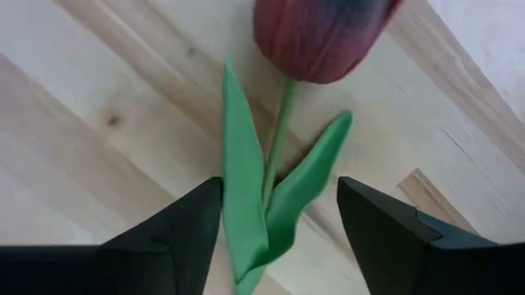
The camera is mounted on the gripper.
Input: What's the distance from the claw tips to the dark maroon flower @ (316,33)? Use a full sentence.
Output: The distance separating the dark maroon flower @ (316,33) from the fingertips is 2.4 inches.
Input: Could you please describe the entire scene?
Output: A flower with a dark maroon head, a green stem and two broad green leaves lies on a pale wooden surface with visible grain and darker strips. Two black gripper fingers extend into view from the bottom of the image, on either side of the lower part of the flower. No other separate objects are apparent on the surface.
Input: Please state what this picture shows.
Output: The picture shows a dark maroon tulip-like flower with a green stem and leaves, lying on a light wooden surface beneath two black gripper fingers.
